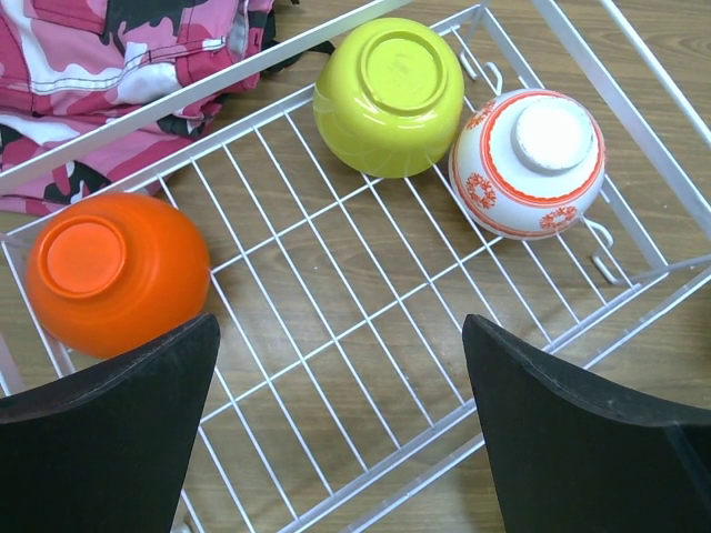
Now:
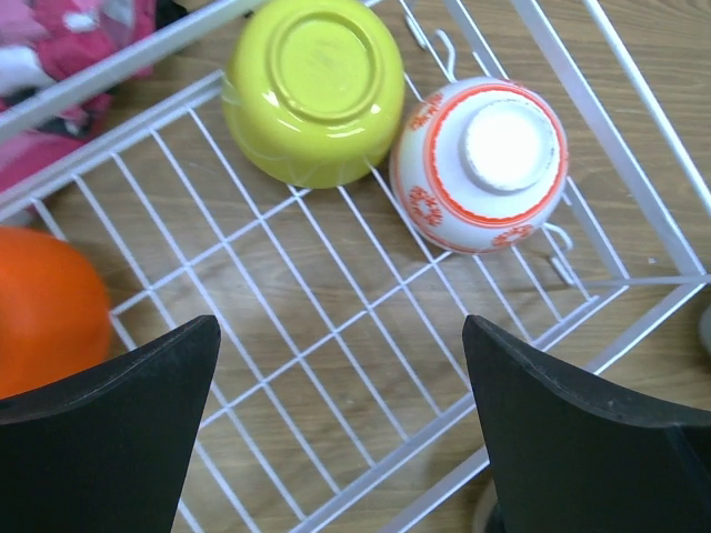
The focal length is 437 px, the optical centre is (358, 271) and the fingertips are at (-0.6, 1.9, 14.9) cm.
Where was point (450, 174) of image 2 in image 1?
[503, 160]
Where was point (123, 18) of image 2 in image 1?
[238, 47]
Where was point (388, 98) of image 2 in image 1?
[451, 98]
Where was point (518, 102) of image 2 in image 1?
[560, 100]
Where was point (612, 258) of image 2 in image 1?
[652, 247]
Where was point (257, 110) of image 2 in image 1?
[345, 105]
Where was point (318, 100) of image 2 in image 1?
[395, 96]
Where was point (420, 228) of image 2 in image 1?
[475, 214]
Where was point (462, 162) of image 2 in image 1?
[514, 147]
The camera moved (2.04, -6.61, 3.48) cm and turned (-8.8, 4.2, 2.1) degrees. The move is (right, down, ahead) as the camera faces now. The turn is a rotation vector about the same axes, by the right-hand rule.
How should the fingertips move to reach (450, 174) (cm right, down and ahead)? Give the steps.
In image 1: (503, 160)
Lens distortion: small
Without the rotation = (503, 160) rotated by (8.8, -4.2, -2.1) degrees = (469, 83)
Disparity in y = 83 - 174 = -91 px
Pixels from centre = 83 - 271 = -188 px
Depth = (focal length × move down - pixels from centre × move ahead) / disparity = (437 × (-6.61) - (-188) × 3.48) / (-91) = (-2888.57 - (-654.24)) / (-91) = -2234.33 / (-91) = 24.6 cm
Right of the camera = (x - centre x) × depth / focal length = (450 - 358) × 24.6 / 437 = 5.2 cm
Down from the camera = (y - centre y) × depth / focal length = (174 - 271) × 24.6 / 437 = -5.5 cm
From the fingertips = (right, down, depth) - fingertips = (5.2, -5.5, 24.6) - (-0.6, 1.9, 14.9) = (5.8, -7.4, 9.7) cm
Is that point where the fingertips would close? no
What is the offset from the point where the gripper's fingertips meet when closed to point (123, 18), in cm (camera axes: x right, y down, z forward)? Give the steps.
In image 1: (238, 47)
Lens distortion: small
Without the rotation = (238, 47) rotated by (8.8, -4.2, -2.1) degrees = (178, -47)
Disparity in y = -47 - 18 = -65 px
Pixels from centre = -47 - 271 = -318 px
Depth = (focal length × move down - pixels from centre × move ahead) / disparity = (437 × (-6.61) - (-318) × 3.48) / (-65) = (-2888.57 - (-1106.64)) / (-65) = -1781.93 / (-65) = 27.4 cm
Right of the camera ≈ -14.9 cm
Down from the camera ≈ -16.2 cm
From the fingertips = (right, down, depth) - fingertips = (-14.9, -16.2, 27.4) - (-0.6, 1.9, 14.9) = (-14.3, -18.1, 12.5) cm
Is that point where the fingertips would close? no
